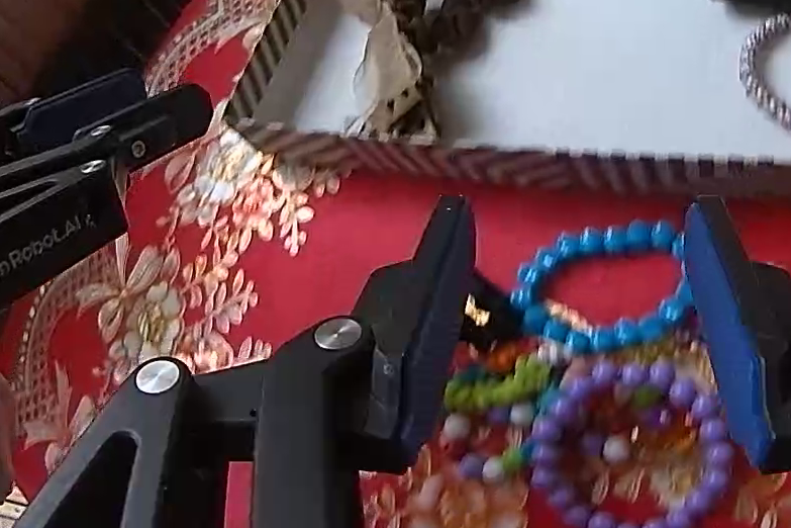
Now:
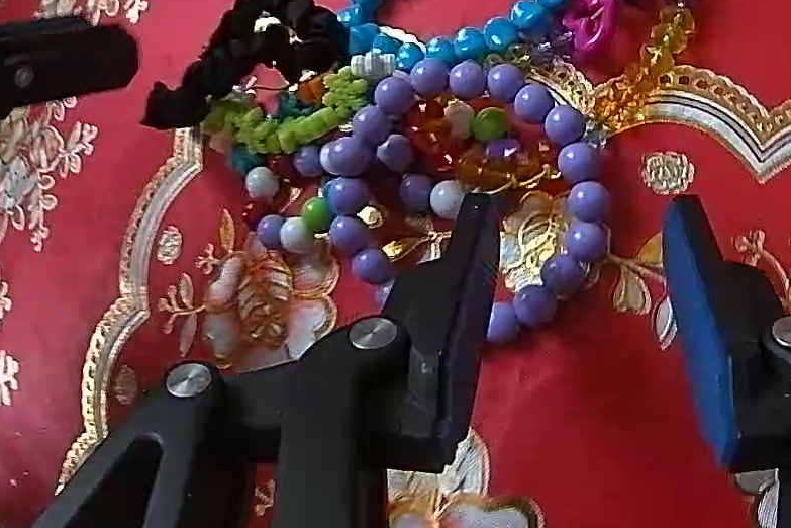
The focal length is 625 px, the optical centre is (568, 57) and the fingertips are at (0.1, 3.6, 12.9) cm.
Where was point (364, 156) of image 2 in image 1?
[559, 431]
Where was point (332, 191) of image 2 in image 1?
[535, 452]
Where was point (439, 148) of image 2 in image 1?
[612, 419]
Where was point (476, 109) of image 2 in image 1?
[640, 394]
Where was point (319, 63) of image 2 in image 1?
[500, 337]
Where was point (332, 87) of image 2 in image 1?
[523, 369]
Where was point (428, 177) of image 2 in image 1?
[601, 433]
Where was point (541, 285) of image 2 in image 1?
[684, 507]
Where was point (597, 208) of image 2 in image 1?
[726, 461]
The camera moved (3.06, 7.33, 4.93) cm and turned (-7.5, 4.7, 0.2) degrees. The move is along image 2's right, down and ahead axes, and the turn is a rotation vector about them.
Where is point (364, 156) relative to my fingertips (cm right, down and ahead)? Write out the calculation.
Match in image 1: (559, 431)
Lens distortion: too large to triangulate
Depth by eye ≈ 14.0 cm
Right of the camera ≈ -4.8 cm
Down from the camera ≈ 2.3 cm
Offset = (right, down, depth) - fingertips = (-4.8, 2.3, 14.0) - (0.1, 3.6, 12.9) = (-4.9, -1.3, 1.1) cm
Between the fingers? maybe
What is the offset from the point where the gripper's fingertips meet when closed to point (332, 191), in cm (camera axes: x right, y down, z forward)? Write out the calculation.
Match in image 1: (535, 452)
Lens distortion: too large to triangulate
Depth by eye ≈ 13.7 cm
Right of the camera ≈ -5.5 cm
Down from the camera ≈ 3.2 cm
Offset = (right, down, depth) - fingertips = (-5.5, 3.2, 13.7) - (0.1, 3.6, 12.9) = (-5.6, -0.4, 0.8) cm
Between the fingers? no
